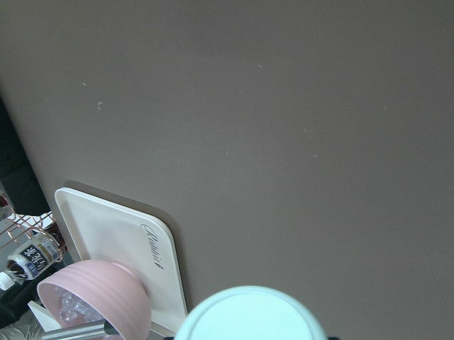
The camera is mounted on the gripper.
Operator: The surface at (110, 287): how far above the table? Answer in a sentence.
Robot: Its height is 58 mm.
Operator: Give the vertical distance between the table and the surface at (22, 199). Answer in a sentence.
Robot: It's 31 mm up.
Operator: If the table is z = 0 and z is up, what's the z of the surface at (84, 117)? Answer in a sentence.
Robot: Its height is 0 mm.
